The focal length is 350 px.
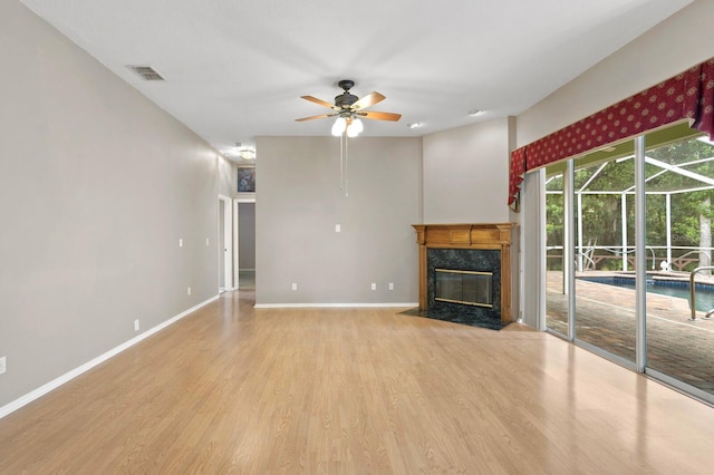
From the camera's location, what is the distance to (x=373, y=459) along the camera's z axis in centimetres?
196

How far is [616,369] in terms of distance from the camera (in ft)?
10.9

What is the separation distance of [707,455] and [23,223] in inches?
185

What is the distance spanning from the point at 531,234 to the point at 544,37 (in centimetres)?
260

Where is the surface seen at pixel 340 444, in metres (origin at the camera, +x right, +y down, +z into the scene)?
(-0.10, 1.24, 2.12)

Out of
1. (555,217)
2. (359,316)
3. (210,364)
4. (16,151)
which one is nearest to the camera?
(16,151)

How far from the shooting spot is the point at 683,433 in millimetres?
2229

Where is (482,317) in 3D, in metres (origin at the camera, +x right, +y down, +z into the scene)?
(1.91, 1.21, 5.39)

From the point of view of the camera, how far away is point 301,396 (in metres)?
2.76

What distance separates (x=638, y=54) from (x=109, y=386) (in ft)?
17.7

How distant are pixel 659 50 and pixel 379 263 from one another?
4441 mm

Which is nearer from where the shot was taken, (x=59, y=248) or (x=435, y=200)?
(x=59, y=248)

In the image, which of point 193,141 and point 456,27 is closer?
point 456,27

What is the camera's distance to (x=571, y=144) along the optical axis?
13.1 ft

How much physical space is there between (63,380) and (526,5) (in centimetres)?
482

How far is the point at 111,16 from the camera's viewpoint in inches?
110

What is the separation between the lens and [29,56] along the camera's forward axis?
2.71m

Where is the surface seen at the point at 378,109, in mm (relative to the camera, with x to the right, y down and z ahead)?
(305, -1793, 4977)

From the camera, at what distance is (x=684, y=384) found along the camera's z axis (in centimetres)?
286

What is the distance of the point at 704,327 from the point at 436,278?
3282 millimetres

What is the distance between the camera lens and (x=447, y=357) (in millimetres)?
3652

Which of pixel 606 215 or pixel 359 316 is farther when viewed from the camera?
pixel 359 316

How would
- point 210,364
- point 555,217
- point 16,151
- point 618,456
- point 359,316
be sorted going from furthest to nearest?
1. point 359,316
2. point 555,217
3. point 210,364
4. point 16,151
5. point 618,456
